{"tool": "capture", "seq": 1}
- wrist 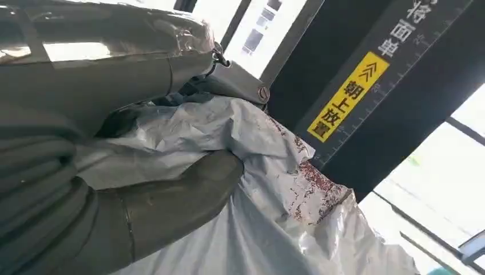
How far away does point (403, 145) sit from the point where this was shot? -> 22.2 cm
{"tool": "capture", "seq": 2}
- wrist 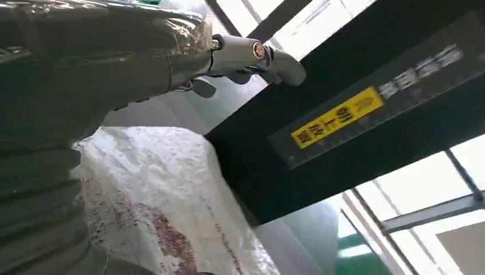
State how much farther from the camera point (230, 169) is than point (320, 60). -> 8.2 cm
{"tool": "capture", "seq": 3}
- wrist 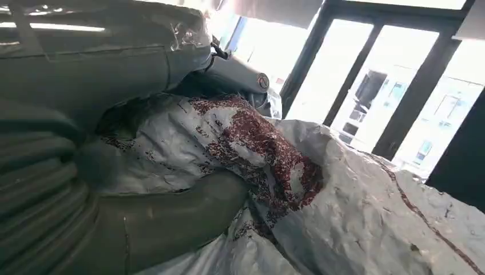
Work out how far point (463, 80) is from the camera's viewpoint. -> 134.4 cm
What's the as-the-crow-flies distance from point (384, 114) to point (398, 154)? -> 26.3 cm
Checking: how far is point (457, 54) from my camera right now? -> 136.7 cm
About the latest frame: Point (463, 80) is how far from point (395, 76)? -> 33.3 cm
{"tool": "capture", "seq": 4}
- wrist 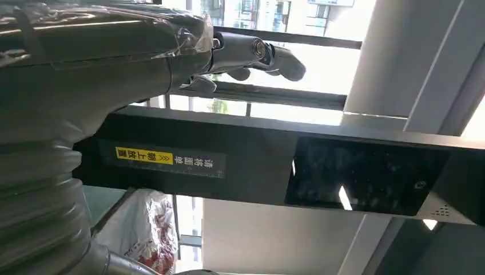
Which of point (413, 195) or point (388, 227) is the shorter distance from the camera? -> Point (413, 195)
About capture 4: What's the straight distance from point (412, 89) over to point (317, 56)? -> 66.6 cm
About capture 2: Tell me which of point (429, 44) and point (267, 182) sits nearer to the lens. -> Point (429, 44)
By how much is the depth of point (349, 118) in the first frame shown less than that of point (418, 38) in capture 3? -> 126.0 cm
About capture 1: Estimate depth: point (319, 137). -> 25.3 cm
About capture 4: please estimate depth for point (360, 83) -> 163.2 cm
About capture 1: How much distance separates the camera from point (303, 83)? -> 25.0 cm
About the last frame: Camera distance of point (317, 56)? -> 170.4 cm
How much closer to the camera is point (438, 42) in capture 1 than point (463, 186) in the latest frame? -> 16.9 cm
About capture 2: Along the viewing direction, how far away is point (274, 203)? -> 30.4 cm
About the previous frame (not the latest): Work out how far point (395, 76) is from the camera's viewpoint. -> 155.2 cm
